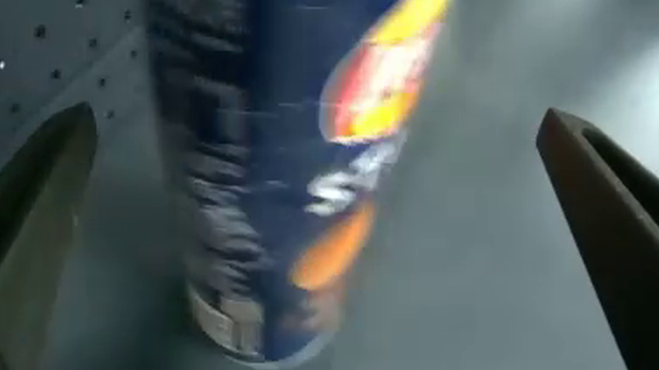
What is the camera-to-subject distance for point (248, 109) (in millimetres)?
124

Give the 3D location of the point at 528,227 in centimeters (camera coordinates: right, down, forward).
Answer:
(9.9, 2.1, 30.0)

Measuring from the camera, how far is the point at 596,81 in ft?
1.217

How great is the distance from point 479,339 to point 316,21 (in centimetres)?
19.7

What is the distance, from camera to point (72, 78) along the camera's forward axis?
0.260m

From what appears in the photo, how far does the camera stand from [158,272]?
10.49 inches

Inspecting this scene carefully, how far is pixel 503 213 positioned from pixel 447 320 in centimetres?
7.0

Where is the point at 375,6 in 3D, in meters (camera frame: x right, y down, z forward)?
(0.009, -0.034, 0.108)

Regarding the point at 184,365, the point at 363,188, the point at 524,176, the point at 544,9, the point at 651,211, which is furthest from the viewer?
the point at 544,9

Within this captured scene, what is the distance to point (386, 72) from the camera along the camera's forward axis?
125 mm

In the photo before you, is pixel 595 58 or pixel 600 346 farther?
pixel 595 58

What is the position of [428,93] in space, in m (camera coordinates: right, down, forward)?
(0.059, -0.056, 0.353)

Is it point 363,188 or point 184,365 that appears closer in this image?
point 363,188

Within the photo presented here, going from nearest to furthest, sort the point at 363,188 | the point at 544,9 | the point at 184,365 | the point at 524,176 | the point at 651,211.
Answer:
the point at 651,211
the point at 363,188
the point at 184,365
the point at 524,176
the point at 544,9

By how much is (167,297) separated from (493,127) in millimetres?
205

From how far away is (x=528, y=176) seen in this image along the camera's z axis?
32.0cm

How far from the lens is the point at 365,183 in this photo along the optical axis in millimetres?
159

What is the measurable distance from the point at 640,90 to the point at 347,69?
0.316m

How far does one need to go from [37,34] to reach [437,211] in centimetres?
20.8

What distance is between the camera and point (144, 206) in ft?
0.938

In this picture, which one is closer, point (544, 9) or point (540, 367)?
point (540, 367)

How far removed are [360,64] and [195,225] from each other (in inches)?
3.09

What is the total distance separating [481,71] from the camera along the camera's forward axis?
36.9 cm
